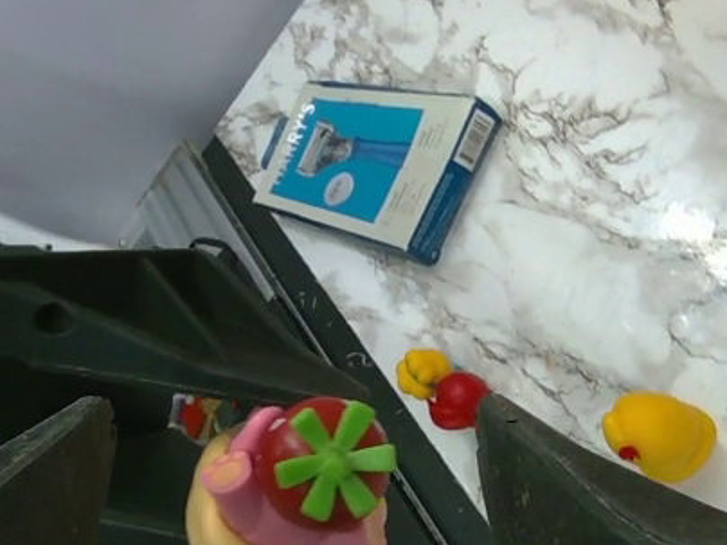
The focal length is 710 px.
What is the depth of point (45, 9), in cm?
65.2
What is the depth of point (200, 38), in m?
0.73
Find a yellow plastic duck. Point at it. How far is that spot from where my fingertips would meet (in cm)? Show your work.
Where the fingertips would meet: pixel (292, 408), depth ≈ 14.9 cm
Yellow plastic duck: pixel (659, 432), depth ≈ 31.2 cm
Forward = object depth − fingertip depth = 31.2 − 14.9 = 16.3 cm
Right of the fingertips ≈ 15.6 cm
Down from the fingertips ≈ 3.3 cm
Straight-line distance = √(forward² + right² + down²) = √(16.3² + 15.6² + 3.3²) = 22.8 cm
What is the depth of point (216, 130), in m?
0.75
